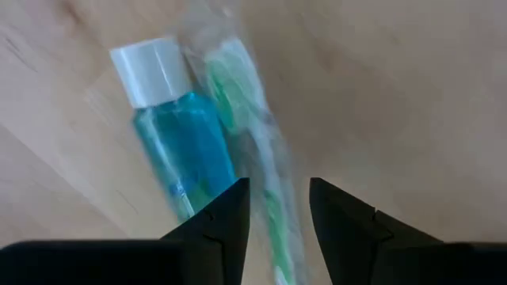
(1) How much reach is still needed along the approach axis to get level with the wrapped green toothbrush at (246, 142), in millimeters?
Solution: 16 millimeters
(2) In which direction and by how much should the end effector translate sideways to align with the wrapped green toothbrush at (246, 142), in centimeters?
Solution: left by 1.4 centimeters
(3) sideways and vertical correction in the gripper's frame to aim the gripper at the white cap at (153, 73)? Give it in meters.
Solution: left by 0.050 meters; up by 0.047 meters
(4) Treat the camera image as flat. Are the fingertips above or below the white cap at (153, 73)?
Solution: below
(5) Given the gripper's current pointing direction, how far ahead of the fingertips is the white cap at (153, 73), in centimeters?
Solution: 0.8 centimeters
